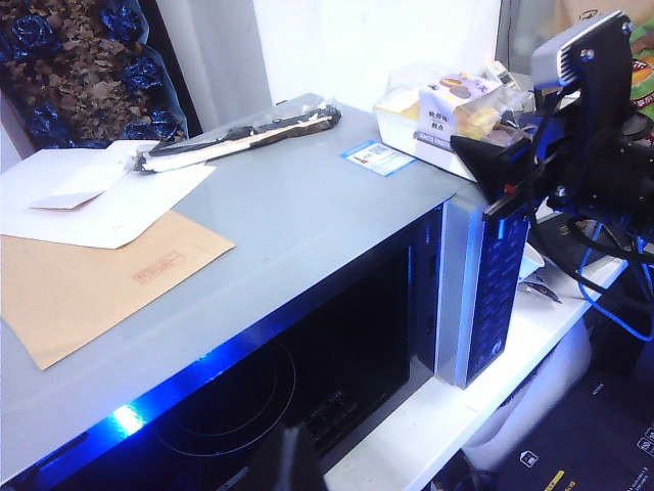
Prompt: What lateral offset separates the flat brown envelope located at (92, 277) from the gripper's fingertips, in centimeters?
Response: Left: 16.6cm

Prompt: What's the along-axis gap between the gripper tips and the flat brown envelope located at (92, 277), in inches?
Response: ~8.4in

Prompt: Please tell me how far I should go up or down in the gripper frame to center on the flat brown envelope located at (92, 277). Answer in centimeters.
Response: Down: 10.1cm

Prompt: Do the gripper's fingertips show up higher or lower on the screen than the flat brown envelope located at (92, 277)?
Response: Lower

